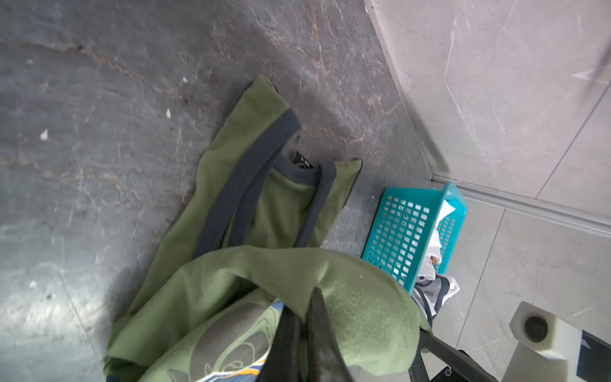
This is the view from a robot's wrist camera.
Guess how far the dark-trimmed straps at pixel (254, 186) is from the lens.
It's 180 mm away.
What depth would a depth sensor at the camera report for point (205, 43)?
Its depth is about 148 mm.
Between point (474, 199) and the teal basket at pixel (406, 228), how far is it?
Around 438 mm.
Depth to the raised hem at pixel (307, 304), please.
Its depth is about 78 mm.
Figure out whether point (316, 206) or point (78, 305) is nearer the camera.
Point (78, 305), I think.
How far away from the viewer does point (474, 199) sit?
Point (474, 199) sits about 636 mm away.
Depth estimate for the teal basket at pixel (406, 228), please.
It's roughly 354 mm from the lens.
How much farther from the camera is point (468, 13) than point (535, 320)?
77 mm farther.
